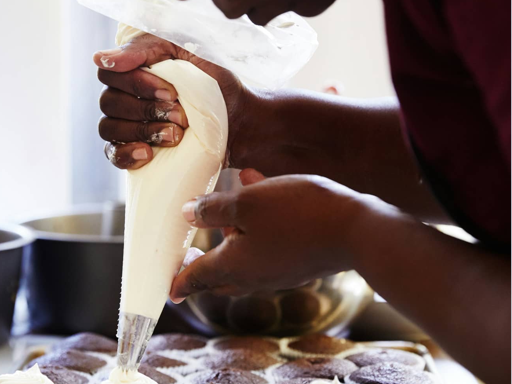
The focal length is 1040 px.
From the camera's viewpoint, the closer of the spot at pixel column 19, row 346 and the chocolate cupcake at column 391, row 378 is the chocolate cupcake at column 391, row 378.
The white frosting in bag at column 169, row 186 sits 713 millimeters from the camera.
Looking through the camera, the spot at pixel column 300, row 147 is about 841 millimeters away.
